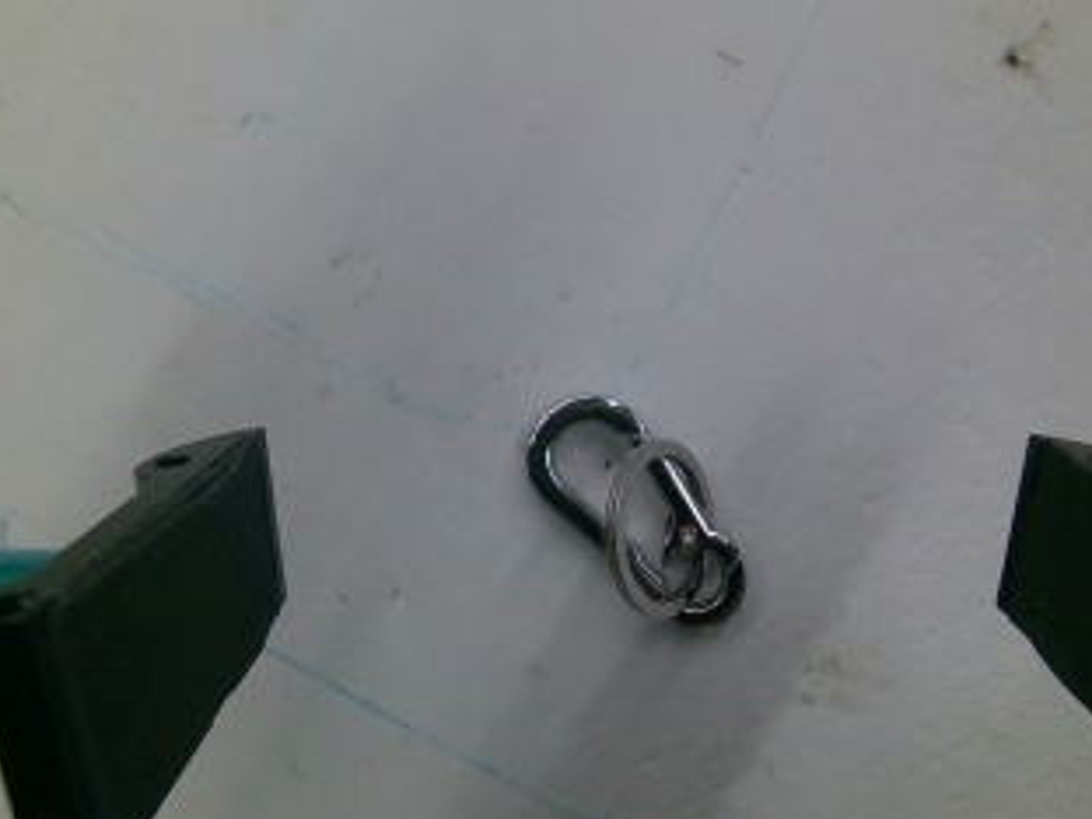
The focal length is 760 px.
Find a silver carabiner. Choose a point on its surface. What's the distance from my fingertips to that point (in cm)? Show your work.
Where the fingertips would meet: at (628, 470), depth ≈ 11.4 cm
Silver carabiner: at (691, 603), depth ≈ 14.1 cm
Ahead = object depth - fingertip depth = 14.1 - 11.4 = 2.7 cm
Right of the fingertips ≈ 1.4 cm
Down from the fingertips ≈ 2.7 cm
Total distance = √(ahead² + right² + down²) = √(2.7² + 1.4² + 2.7²) = 4.1 cm
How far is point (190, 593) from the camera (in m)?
0.07
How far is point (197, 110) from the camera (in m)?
0.15
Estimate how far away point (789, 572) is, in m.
0.14
